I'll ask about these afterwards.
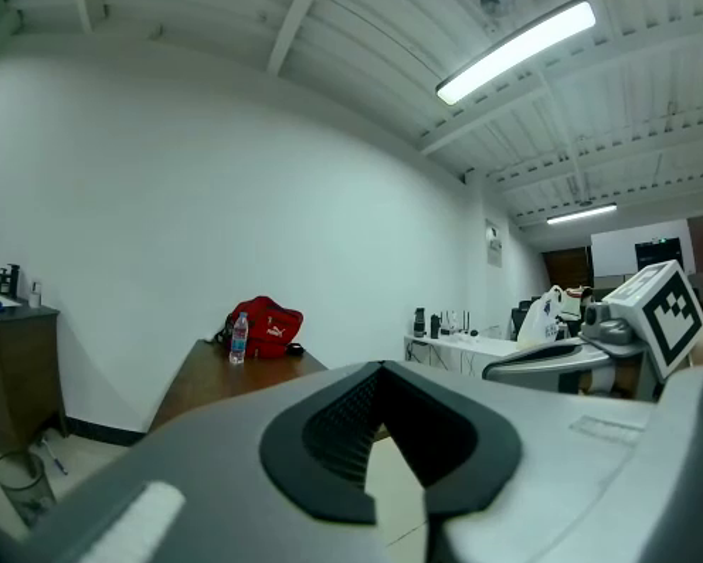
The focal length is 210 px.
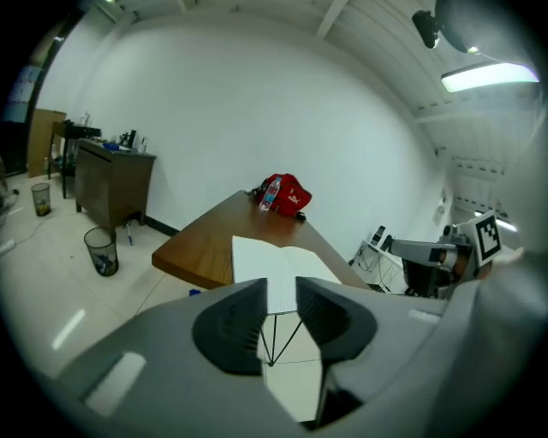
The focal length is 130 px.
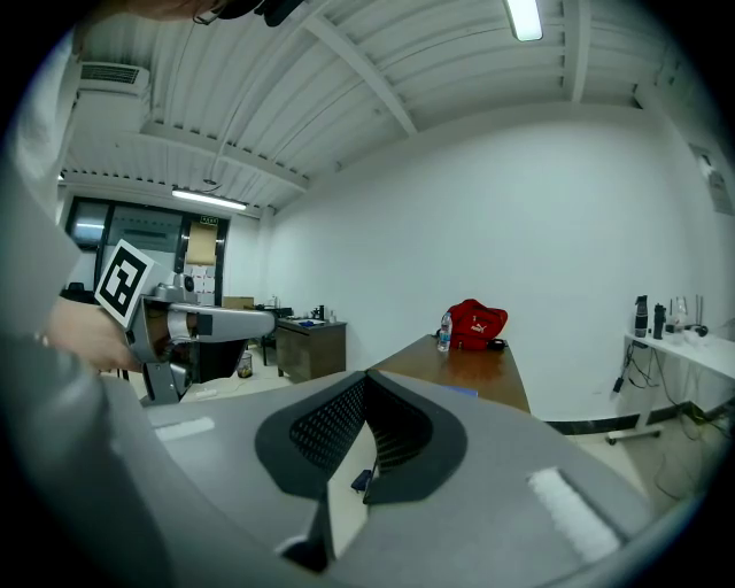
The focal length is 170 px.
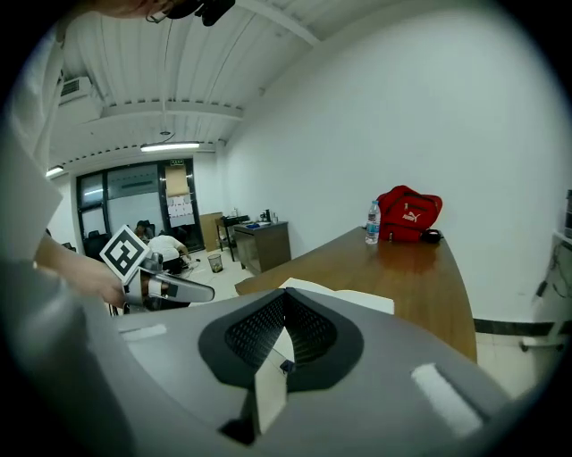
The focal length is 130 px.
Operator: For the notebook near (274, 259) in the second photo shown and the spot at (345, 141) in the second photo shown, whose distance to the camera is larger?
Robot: The spot at (345, 141) in the second photo shown
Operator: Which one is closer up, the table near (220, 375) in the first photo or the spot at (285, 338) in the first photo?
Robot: The table near (220, 375) in the first photo
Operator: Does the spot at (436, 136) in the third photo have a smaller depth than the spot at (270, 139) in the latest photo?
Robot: Yep
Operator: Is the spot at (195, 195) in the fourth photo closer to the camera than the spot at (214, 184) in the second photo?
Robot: Nope
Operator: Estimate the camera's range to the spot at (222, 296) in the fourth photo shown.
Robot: Around 1.48 metres
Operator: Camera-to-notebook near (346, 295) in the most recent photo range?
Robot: Around 0.30 metres
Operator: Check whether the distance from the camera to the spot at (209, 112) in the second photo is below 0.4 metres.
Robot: Nope
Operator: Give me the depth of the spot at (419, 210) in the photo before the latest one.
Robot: Around 1.39 metres
